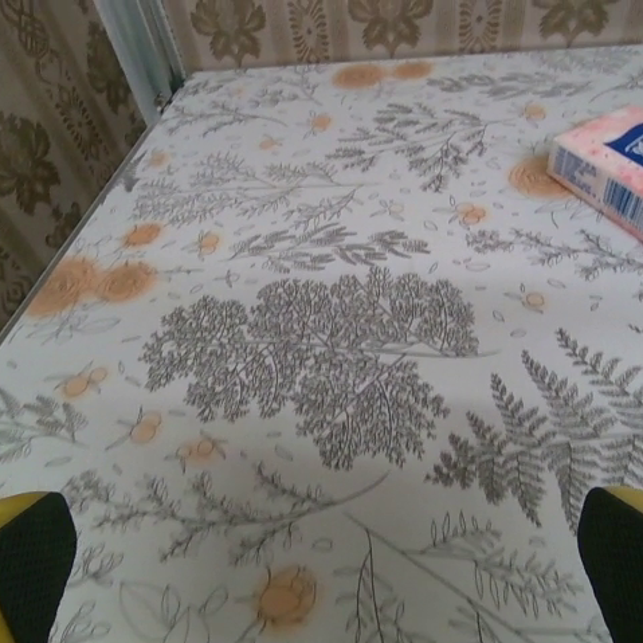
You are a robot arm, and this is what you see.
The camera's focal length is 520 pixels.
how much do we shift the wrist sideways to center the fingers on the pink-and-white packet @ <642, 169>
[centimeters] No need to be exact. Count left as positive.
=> -15
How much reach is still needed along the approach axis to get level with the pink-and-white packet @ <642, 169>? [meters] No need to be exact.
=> 0.18
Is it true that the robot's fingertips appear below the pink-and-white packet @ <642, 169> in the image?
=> yes
